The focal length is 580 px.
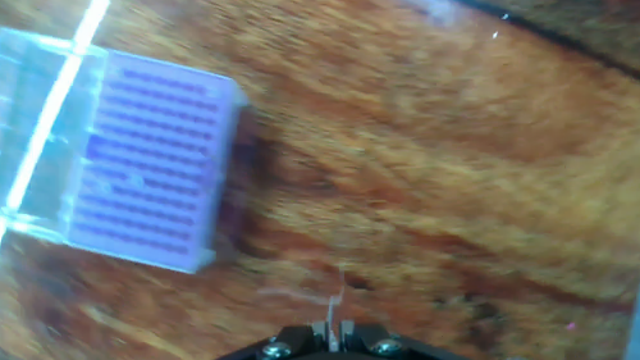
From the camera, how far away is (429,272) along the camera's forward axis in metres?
0.399

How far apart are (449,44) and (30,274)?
1.084 feet

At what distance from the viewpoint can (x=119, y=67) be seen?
0.359 m

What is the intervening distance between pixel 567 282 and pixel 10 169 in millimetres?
391

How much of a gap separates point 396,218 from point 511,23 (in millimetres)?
156

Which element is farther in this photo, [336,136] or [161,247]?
[336,136]

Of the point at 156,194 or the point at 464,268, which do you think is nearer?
the point at 156,194

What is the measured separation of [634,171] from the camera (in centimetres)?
39.2

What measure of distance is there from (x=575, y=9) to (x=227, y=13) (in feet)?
0.790

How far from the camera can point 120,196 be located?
36.0cm

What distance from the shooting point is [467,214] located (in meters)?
0.397

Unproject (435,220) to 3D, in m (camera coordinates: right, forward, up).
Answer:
(0.080, 0.398, -0.028)

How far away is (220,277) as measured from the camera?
0.404m

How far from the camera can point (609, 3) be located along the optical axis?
39.2cm

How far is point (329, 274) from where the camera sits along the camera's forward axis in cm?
40.2

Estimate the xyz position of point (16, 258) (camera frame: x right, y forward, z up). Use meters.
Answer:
(-0.209, 0.410, -0.054)

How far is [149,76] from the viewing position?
35.9 centimetres

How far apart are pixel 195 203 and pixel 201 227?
1.5 centimetres

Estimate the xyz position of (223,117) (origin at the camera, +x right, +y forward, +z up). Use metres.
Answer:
(-0.059, 0.357, 0.039)

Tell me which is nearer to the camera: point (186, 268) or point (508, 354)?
point (186, 268)

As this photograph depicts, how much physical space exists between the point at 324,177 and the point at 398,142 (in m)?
0.057
